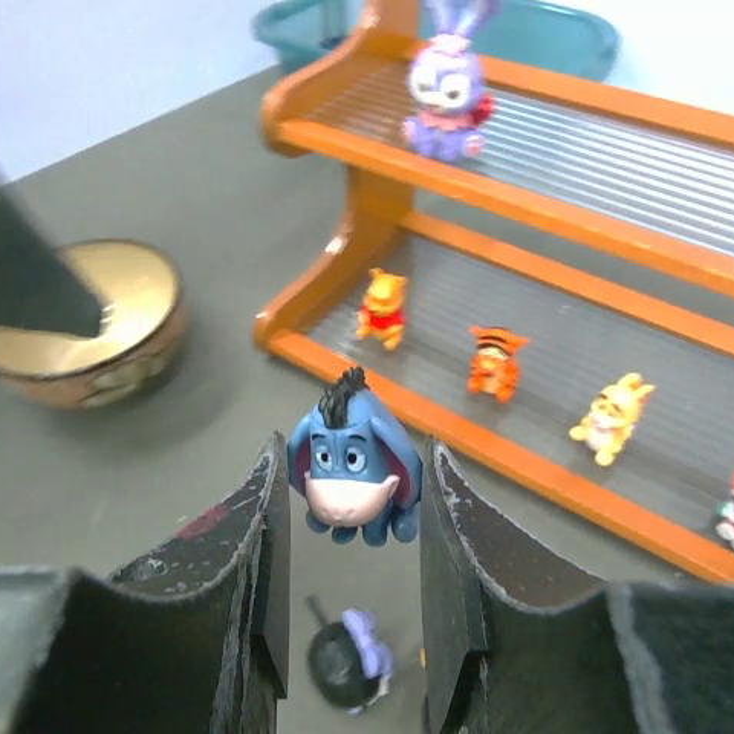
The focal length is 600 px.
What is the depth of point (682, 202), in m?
0.293
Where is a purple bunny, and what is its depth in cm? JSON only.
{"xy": [447, 84], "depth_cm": 28.0}
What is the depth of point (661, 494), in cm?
34.4
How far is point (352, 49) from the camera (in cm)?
35.7
